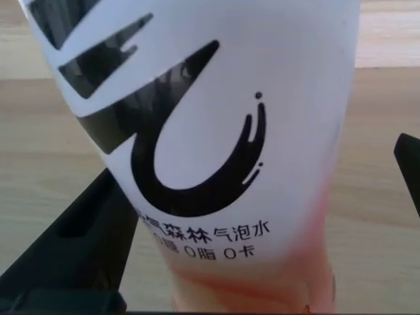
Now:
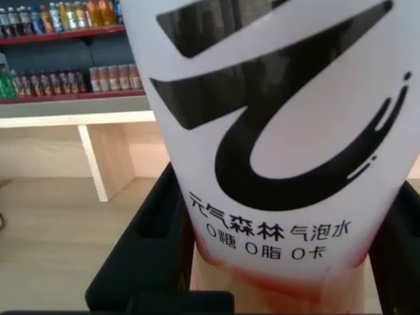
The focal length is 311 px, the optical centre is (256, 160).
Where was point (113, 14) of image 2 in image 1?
out of view
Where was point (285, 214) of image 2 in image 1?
moved
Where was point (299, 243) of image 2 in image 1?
moved
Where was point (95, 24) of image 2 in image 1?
out of view
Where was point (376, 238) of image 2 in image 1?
on the gripper
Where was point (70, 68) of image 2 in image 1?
out of view
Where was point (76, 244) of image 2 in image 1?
[22, 153]
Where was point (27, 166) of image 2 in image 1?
out of view
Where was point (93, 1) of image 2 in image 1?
out of view
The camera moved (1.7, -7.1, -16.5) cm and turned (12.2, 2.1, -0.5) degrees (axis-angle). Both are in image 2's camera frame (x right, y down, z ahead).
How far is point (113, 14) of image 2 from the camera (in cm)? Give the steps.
Same point in image 1: out of view, so can't triangulate
Depth ≈ 201.2 cm
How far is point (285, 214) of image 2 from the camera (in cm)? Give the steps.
Same point in image 1: it moved, so can't triangulate
Depth ≈ 6.7 cm
